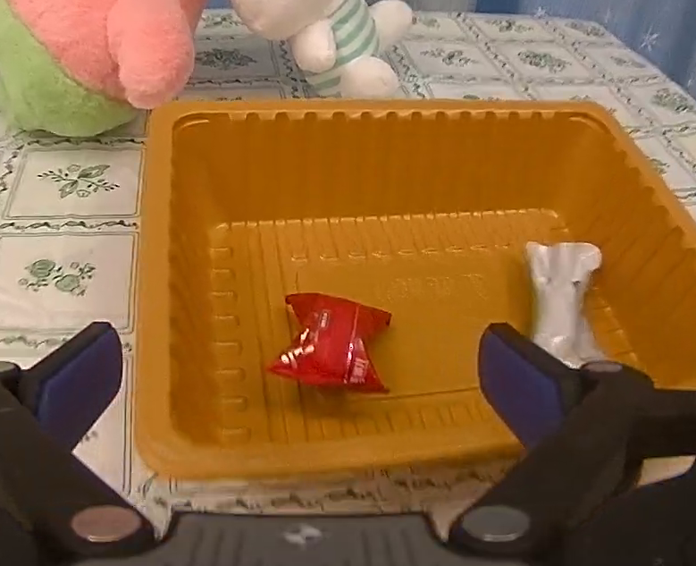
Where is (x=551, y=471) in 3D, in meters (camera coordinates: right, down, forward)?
(0.025, 0.023, 0.076)

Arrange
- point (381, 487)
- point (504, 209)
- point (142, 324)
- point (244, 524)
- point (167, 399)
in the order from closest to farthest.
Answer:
point (244, 524) → point (167, 399) → point (142, 324) → point (381, 487) → point (504, 209)

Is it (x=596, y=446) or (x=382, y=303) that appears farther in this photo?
(x=382, y=303)

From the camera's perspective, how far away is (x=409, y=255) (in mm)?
373

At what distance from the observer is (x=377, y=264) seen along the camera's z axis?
36.3 centimetres

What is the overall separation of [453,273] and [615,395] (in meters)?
0.274

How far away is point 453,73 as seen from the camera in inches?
21.56

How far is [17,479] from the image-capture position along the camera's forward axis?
0.227 ft

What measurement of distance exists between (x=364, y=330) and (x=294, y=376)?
0.038 meters

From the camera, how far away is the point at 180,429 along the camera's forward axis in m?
0.216

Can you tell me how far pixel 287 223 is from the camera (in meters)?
0.376

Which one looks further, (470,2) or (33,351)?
(470,2)

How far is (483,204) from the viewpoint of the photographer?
399mm

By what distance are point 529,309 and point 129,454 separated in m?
0.215

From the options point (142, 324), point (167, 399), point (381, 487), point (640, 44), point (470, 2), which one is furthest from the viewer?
point (640, 44)

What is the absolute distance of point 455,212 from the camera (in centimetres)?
39.8

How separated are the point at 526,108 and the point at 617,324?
13.5cm

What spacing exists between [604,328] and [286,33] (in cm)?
27.9

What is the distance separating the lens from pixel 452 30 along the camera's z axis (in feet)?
2.059

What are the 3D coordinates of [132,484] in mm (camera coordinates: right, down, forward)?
(-87, 86, 259)

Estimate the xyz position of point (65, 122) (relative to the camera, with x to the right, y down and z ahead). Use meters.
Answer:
(-0.177, -0.097, 0.383)

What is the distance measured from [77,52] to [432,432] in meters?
0.295

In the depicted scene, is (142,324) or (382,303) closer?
(142,324)
